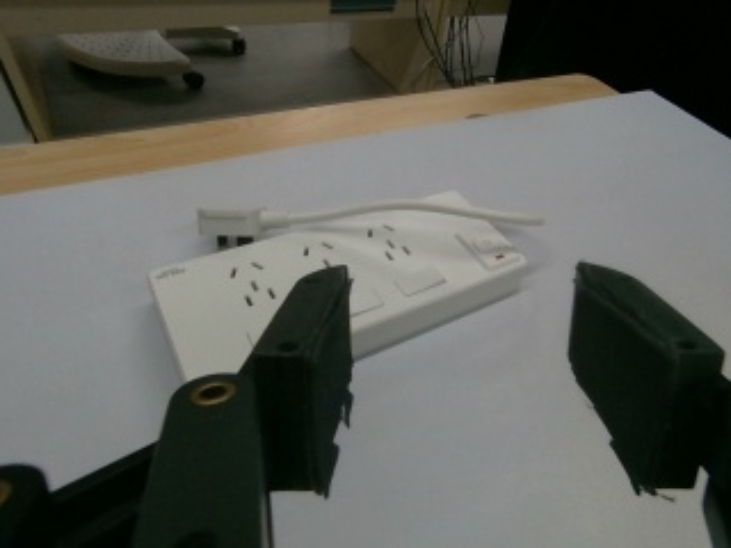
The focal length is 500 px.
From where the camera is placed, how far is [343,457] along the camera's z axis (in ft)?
0.790

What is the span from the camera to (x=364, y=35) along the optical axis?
199.1 cm

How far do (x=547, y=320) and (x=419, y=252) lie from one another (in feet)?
0.311

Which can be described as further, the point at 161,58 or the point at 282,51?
the point at 282,51

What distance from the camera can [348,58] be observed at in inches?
80.39

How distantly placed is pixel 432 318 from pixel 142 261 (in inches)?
7.19

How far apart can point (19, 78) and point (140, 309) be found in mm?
1247

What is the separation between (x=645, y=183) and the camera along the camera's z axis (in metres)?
0.441

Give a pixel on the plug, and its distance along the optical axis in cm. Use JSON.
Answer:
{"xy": [231, 224], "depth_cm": 30.0}

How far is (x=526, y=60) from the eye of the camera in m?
1.324

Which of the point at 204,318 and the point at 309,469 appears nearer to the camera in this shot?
the point at 309,469

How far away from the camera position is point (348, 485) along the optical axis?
232 mm

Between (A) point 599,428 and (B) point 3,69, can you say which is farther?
(B) point 3,69

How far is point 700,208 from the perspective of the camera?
1.378ft

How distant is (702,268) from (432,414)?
26.1 centimetres

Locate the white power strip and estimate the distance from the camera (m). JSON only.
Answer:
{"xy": [375, 313], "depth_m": 0.272}

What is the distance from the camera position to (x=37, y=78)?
159.9cm

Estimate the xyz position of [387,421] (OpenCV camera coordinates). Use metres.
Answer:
(0.012, 0.076, 0.256)

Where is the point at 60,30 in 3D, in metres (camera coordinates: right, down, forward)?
(-0.700, -0.562, 1.203)
